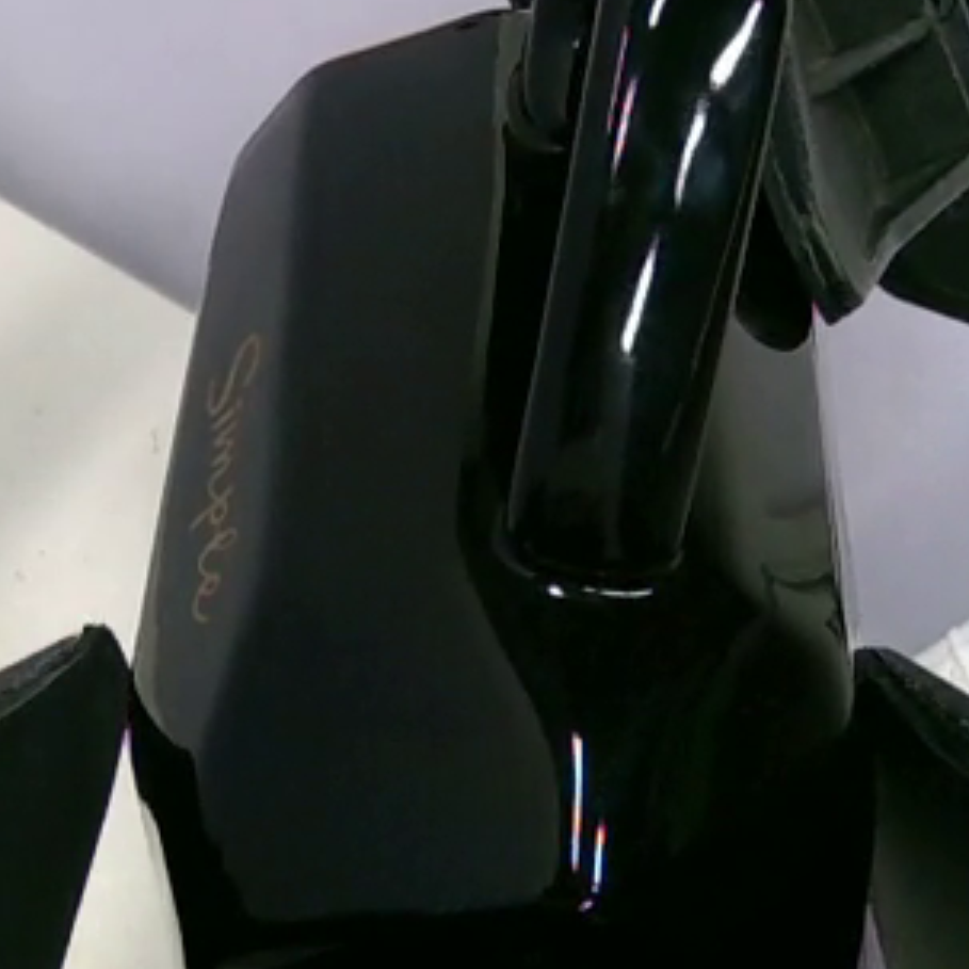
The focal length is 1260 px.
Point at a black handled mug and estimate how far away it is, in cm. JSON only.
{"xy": [506, 797], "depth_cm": 10.4}
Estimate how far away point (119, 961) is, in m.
0.509
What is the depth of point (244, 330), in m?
0.136
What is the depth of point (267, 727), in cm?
11.1
